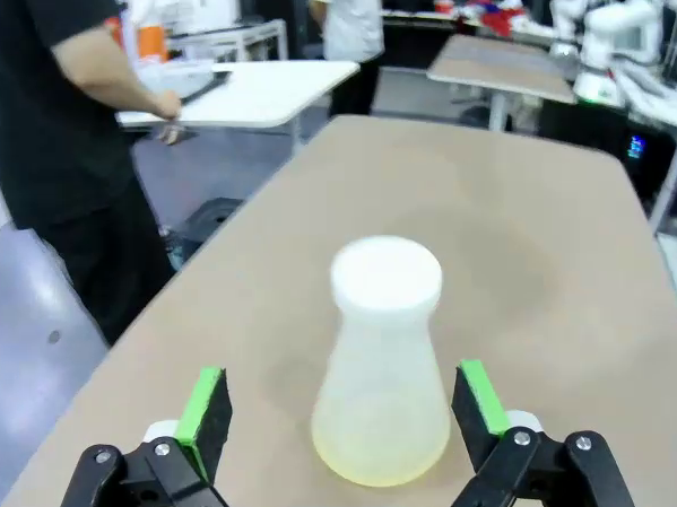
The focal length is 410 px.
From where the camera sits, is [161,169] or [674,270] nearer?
[674,270]

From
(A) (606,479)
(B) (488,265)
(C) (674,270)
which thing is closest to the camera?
(A) (606,479)

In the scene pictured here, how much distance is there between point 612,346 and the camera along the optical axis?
33.3 cm

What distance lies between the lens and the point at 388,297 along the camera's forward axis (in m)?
0.175

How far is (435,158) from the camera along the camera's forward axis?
2.140ft

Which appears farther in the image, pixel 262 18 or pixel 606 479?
pixel 262 18

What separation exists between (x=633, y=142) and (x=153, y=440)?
262.7cm

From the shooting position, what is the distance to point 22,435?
3.666ft

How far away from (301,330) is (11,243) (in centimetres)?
274.8

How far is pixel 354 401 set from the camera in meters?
0.213

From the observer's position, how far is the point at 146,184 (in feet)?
8.797

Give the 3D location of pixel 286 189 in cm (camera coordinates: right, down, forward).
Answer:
(-7.7, -9.5, 59.7)

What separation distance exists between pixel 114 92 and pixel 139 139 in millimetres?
3300

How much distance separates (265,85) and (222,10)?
4.078m

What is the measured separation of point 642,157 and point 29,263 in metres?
3.628

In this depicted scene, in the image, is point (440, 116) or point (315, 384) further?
point (440, 116)

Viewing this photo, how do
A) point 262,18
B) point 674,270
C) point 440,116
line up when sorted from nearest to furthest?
point 674,270 < point 440,116 < point 262,18

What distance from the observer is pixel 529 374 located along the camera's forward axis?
0.323 m

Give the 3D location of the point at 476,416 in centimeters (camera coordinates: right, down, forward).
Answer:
(4.1, 4.8, 11.1)

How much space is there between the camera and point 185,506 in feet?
0.242

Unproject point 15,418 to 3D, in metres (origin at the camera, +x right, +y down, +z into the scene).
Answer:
(-1.299, 0.651, 1.170)

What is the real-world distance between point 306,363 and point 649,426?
12.51 inches

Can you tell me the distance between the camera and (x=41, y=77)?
50.4 cm
